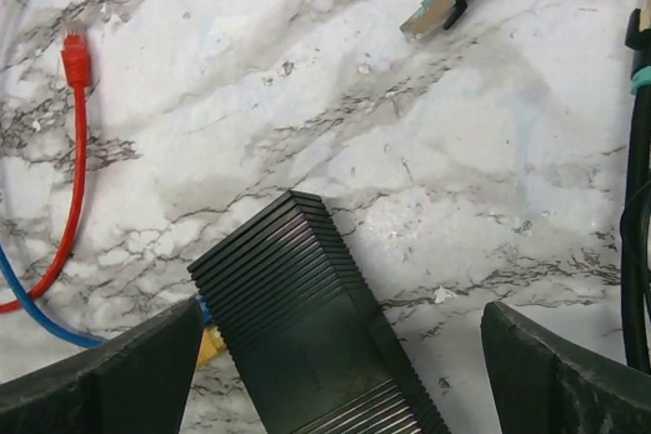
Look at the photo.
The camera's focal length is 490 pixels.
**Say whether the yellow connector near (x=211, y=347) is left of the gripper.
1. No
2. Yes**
2

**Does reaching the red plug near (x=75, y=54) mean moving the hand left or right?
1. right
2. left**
2

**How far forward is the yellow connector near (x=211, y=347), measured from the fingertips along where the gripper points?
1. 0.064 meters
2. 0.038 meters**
2

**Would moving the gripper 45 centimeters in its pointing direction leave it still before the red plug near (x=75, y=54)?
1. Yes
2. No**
2

